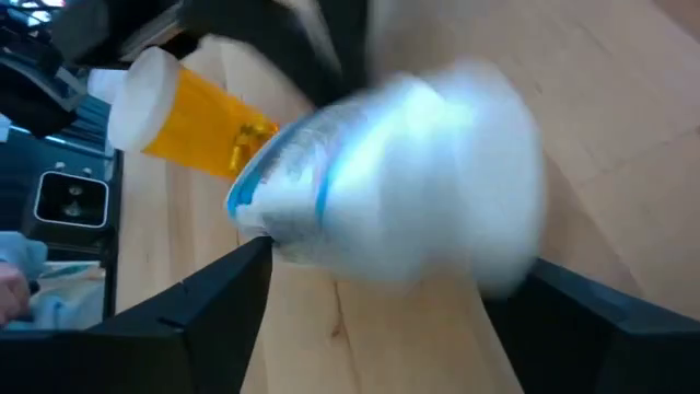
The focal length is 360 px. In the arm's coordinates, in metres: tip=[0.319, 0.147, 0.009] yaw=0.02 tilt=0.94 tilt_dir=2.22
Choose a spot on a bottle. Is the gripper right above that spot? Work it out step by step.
Bottle: pixel (395, 187)
Spot straight below the gripper: (386, 260)
Offset right in the picture ≈ 0.023 m
Offset up in the picture ≈ 0.009 m
Picture right, in the arm's axes = (cos(yaw), sin(yaw)) = (cos(0.02), sin(0.02)) = (1.000, 0.020)
Picture up, in the arm's axes = (-sin(yaw), cos(yaw)) = (-0.020, 1.000)
Move = offset right × picture right + offset up × picture up = 0.023 × (1.000, 0.020) + 0.009 × (-0.020, 1.000) = (0.023, 0.009) m
Target = tip + move = (0.319, 0.147) + (0.023, 0.009) = (0.342, 0.156) m
Distance to move = √(0.023² + 0.009²) = 0.025 m
Lined up (within 0.02 m)? 0.025 ≥ 0.02, so no
